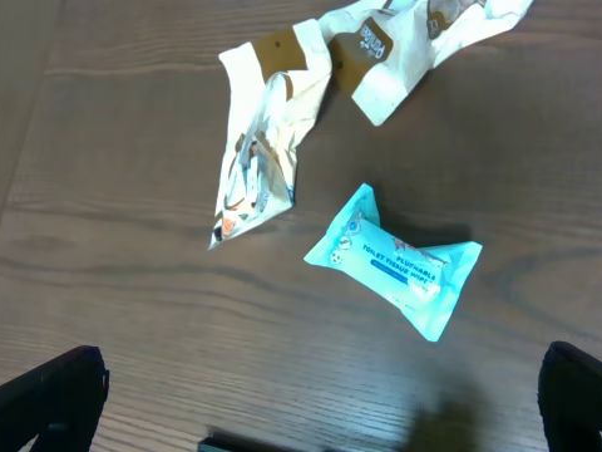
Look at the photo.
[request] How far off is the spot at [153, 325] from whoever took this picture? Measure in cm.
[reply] 42 centimetres.
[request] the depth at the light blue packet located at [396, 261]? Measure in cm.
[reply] 32 centimetres.
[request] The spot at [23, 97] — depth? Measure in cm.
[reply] 54 centimetres.
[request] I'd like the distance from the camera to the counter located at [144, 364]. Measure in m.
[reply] 0.41 metres.
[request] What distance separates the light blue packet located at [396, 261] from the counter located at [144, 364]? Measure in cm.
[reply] 28 centimetres.
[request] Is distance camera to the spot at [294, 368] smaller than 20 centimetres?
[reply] No.
